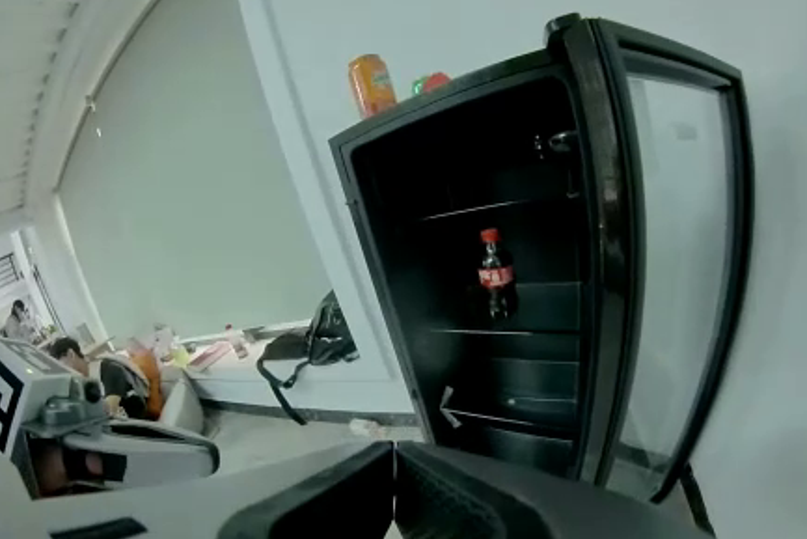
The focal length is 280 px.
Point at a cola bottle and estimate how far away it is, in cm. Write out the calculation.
Location: (498, 282)
Endpoints: (490, 230), (502, 319)
Apparent size = √((502 - 490)² + (319 - 230)²) = 90 px
Physical size ≈ 16.5 cm
Distance from the camera = focal length × physical size / apparent size = 280 × 16.5 / 90 = 51.3 cm
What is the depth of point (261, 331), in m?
1.533
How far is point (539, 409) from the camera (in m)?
0.792
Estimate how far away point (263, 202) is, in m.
1.135
